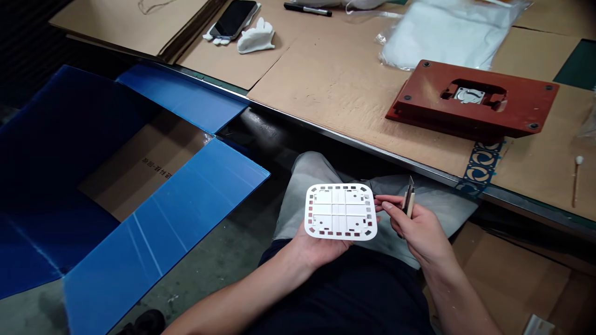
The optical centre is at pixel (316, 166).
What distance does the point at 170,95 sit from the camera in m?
0.422

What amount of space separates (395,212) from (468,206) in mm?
257

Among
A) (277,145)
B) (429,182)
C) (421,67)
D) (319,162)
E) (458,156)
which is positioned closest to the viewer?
(421,67)

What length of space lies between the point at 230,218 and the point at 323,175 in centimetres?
86.5

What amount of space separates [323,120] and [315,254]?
1.037ft

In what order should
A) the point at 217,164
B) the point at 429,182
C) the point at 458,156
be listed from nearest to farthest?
the point at 458,156
the point at 217,164
the point at 429,182

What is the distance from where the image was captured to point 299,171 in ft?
1.658

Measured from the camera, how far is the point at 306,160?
1.779 feet

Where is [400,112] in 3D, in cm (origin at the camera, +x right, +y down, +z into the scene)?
(16.2, -14.0, 29.0)

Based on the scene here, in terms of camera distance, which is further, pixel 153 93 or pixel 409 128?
pixel 153 93

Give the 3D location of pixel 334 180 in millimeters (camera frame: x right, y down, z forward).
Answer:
(56, 61, 493)

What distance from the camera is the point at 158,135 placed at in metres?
0.602

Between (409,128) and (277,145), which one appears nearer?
(409,128)

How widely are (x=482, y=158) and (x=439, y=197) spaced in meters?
0.148

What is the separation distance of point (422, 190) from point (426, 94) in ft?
1.009

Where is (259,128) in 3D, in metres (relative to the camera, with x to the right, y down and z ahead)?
(-0.415, -0.367, 1.079)

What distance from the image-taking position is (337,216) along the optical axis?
0.595ft

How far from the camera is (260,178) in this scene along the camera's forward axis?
299 mm

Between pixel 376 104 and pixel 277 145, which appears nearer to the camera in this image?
pixel 376 104

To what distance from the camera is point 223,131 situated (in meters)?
1.093

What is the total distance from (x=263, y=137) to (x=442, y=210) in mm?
1073

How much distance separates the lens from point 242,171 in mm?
316

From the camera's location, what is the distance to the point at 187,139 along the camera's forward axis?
1.867ft
